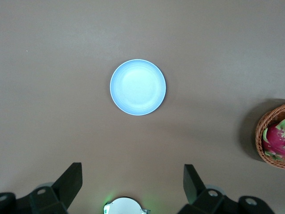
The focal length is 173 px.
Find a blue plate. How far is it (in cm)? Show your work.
Location: (137, 86)
Endpoints: (109, 87), (166, 87)
Size in pixels = 166 - 109 = 57 px
Physical size: about 20.5 cm
Distance = focal length * physical size / size in pixels = 173 * 20.5 / 57 = 62.2 cm
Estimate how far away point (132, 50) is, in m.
0.61
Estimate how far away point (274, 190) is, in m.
0.69
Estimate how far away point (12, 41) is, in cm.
63.2
